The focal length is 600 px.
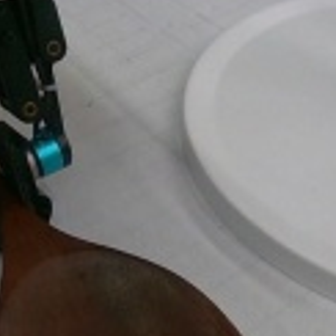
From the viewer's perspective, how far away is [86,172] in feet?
0.82

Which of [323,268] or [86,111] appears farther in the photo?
[86,111]

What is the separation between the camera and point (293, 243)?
0.21 m

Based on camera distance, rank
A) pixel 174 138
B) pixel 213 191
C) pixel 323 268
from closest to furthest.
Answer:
pixel 323 268, pixel 213 191, pixel 174 138

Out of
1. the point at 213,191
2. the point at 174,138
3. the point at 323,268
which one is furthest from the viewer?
the point at 174,138

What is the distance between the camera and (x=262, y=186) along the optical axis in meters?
0.23

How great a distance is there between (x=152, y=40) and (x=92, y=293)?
0.18 m

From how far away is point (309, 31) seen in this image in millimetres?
309

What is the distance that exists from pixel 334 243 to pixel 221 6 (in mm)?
185

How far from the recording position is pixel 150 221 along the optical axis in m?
0.23

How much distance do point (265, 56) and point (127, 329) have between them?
16.6 centimetres

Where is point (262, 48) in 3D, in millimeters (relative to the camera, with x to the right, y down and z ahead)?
(44, -57, 299)

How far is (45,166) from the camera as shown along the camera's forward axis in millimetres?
215

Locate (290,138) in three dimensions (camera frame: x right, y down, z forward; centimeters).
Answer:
(4.9, -1.1, 25.1)

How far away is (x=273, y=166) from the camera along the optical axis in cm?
23.8

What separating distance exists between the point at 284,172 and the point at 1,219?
108mm

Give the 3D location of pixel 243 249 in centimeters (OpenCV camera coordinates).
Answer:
(2.7, 3.0, 22.0)

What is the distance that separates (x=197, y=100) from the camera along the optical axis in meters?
0.27

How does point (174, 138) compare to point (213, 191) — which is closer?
point (213, 191)

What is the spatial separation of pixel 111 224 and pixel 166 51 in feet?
0.41

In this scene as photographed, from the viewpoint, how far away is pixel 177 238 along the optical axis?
0.22 m

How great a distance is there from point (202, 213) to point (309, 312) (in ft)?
0.18
